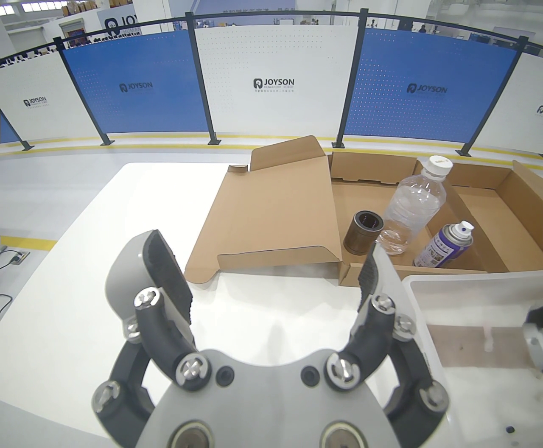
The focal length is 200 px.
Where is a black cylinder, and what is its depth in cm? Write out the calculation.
Position in the image: (362, 231)
Opposite edges: (354, 254), (372, 212)
Size in the image = sqrt((372 - 354)^2 + (254 - 212)^2) = 46 px
Physical size ≈ 8.3 cm
Distance = focal length * physical size / size in the image = 200 * 8.3 / 46 = 36.1 cm
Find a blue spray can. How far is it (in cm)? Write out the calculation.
Position in the image: (443, 245)
Opposite edges: (434, 236), (456, 258)
Size in the image = sqrt((456 - 434)^2 + (258 - 236)^2) = 31 px
Physical size ≈ 4.4 cm
Distance = focal length * physical size / size in the image = 200 * 4.4 / 31 = 28.4 cm
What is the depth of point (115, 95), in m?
2.193
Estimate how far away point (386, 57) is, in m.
1.717
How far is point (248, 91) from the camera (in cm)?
207.1
